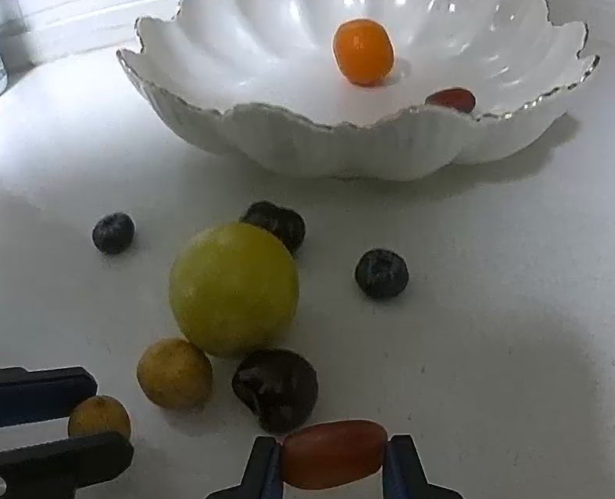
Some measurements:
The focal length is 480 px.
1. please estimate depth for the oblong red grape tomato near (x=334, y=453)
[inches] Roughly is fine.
approx. 4 in
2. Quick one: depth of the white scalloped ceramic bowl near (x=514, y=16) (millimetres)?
approx. 304 mm
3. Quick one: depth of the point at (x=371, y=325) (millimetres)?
approx. 190 mm
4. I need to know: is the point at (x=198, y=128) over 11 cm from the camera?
yes
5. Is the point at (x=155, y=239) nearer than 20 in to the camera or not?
yes
